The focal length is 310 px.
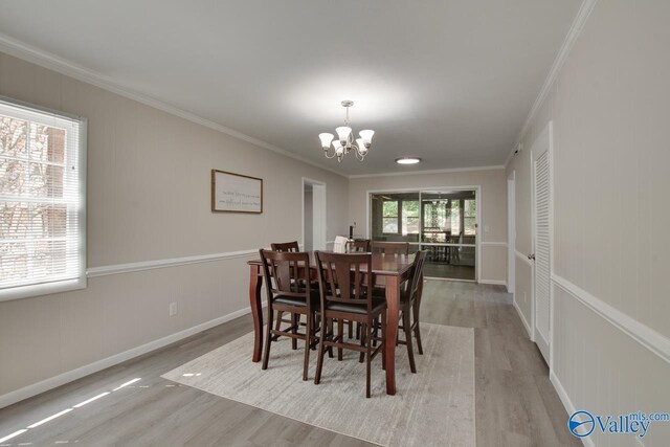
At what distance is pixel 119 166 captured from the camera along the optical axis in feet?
8.98

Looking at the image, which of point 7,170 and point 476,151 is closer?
point 7,170

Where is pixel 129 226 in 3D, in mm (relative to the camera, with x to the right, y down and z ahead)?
(-1840, 28, 2812)

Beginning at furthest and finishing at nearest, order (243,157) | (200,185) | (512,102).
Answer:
(243,157), (200,185), (512,102)

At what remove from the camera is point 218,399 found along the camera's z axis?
7.17ft

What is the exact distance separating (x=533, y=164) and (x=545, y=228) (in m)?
0.80

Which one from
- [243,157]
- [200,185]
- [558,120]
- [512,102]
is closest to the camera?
[558,120]

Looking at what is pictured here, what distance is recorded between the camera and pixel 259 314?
2.78 metres

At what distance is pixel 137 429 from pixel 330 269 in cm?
149

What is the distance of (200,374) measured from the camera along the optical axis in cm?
253

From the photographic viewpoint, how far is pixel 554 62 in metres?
2.20

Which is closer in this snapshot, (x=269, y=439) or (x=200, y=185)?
(x=269, y=439)

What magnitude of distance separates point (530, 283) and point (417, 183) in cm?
383

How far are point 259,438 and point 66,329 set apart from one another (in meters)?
1.76

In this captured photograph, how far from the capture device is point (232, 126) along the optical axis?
377cm

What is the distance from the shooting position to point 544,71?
2340mm

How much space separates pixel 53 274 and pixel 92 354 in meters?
0.73

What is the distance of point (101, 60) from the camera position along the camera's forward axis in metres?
2.25

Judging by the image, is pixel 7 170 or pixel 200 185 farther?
pixel 200 185

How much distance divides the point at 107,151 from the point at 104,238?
73 centimetres

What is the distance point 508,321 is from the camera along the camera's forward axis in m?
3.88

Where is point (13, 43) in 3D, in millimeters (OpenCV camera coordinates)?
(-2067, -1156, 2020)

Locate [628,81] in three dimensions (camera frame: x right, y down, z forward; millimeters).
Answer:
(1152, -559, 1234)
